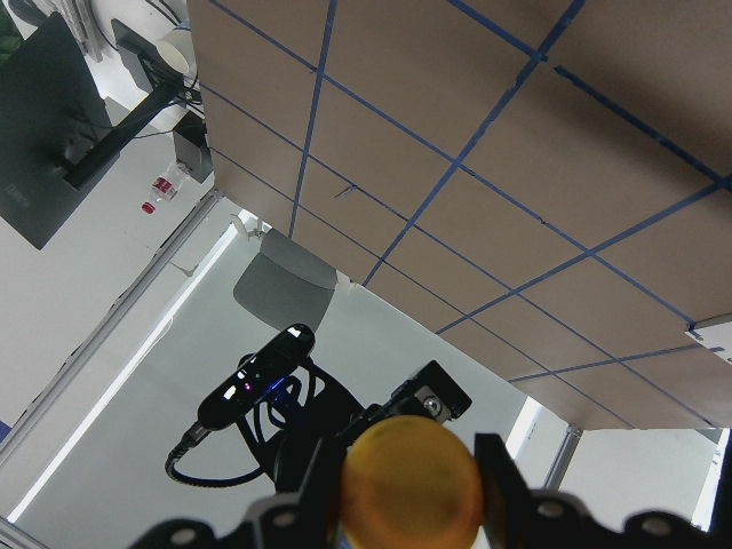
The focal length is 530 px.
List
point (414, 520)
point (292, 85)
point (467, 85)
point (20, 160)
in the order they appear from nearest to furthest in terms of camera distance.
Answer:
point (414, 520) < point (467, 85) < point (292, 85) < point (20, 160)

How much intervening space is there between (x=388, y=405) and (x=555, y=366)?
1057mm

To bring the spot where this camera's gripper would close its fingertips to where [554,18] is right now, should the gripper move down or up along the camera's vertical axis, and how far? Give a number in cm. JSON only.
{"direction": "up", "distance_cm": 30.4}

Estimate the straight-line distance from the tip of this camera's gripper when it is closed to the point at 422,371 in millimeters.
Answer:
105

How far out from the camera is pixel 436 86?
671 millimetres

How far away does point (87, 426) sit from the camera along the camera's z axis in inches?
82.91

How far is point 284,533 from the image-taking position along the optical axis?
10.6 centimetres

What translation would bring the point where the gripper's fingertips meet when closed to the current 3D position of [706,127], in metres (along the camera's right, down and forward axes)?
(0.319, -0.202, 0.360)

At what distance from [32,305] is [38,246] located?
4.285 feet

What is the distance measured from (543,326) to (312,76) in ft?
2.163

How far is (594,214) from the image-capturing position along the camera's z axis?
2.337ft

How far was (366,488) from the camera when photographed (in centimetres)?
14.1

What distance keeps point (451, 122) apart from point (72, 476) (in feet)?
6.940

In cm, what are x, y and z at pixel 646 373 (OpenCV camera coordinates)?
(52.0, 19.4, 100.1)

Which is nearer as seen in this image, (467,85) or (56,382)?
(467,85)

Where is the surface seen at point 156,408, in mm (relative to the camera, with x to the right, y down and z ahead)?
(-883, 563, 2156)

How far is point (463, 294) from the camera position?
1149 millimetres

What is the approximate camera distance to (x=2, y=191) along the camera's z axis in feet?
3.303

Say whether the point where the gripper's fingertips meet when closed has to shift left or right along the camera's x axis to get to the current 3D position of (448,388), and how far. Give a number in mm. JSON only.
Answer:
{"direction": "right", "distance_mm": 26}

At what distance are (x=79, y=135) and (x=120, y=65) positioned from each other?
231mm

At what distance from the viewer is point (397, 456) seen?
0.475ft

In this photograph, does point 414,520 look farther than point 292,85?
No

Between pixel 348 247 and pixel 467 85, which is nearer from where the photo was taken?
pixel 467 85

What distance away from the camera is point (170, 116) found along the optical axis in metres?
1.296

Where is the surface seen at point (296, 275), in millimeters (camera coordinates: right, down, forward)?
(-322, 17, 2247)

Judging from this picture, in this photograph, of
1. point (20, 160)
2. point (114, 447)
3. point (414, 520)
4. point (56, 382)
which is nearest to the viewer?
point (414, 520)

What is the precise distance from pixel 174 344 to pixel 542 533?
229.7cm
